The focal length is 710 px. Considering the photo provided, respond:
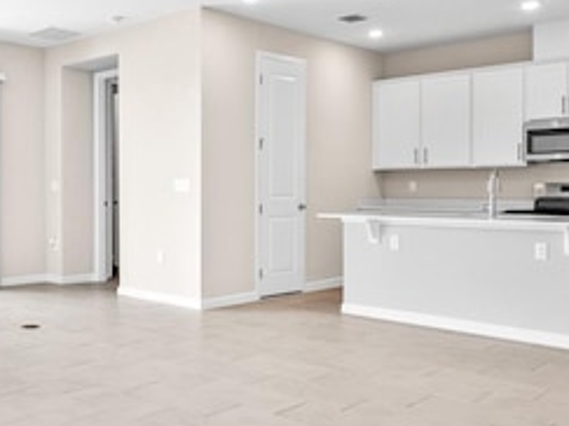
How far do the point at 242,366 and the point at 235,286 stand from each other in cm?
242

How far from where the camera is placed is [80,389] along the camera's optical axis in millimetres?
3956

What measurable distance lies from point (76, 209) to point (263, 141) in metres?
2.49

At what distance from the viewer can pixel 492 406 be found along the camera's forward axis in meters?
4.07

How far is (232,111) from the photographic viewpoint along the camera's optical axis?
6.94 m

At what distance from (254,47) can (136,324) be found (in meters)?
3.09

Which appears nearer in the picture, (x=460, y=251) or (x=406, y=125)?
(x=460, y=251)

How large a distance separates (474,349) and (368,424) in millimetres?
1935

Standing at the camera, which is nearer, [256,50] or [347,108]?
[256,50]

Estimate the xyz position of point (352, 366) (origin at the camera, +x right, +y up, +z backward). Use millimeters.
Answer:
(396, -979, -4769)

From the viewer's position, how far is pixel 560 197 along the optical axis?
786 centimetres

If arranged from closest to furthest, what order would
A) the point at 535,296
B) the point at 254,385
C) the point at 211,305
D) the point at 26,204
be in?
the point at 254,385, the point at 535,296, the point at 211,305, the point at 26,204

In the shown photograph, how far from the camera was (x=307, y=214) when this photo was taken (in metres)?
8.00

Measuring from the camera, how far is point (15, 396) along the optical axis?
375cm

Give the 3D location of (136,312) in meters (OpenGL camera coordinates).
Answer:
(-1.36, -0.91, -6.37)

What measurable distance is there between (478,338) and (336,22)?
3.44m

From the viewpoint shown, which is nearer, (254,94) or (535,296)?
(535,296)

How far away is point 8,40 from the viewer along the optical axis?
758 cm

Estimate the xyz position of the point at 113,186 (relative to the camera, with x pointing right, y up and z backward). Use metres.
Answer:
(-2.14, 0.34, -8.60)

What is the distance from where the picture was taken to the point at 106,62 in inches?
311

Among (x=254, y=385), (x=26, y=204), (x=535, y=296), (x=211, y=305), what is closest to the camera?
(x=254, y=385)

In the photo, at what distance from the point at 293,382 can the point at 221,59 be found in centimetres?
355

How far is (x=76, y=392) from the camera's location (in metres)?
3.91
